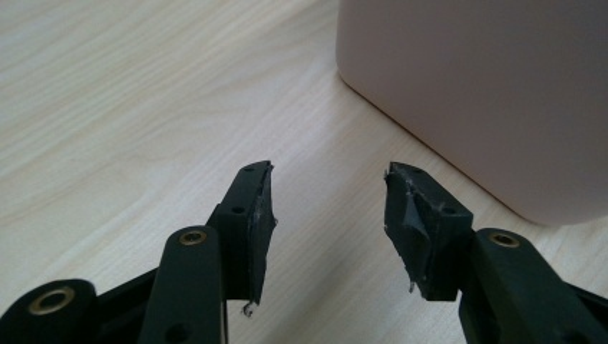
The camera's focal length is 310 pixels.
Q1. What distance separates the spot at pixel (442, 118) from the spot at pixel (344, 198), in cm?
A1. ~5.9cm

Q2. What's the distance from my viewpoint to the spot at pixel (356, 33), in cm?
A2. Approximately 15.0cm.

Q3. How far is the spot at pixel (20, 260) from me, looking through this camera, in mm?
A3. It's about 143mm away.

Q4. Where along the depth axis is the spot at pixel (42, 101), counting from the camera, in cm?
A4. Somewhere near 18.3cm.

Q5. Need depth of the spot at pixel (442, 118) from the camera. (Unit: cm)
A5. The camera is 14.2cm from the spot at pixel (442, 118).

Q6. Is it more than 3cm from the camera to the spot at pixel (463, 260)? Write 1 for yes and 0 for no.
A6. 1

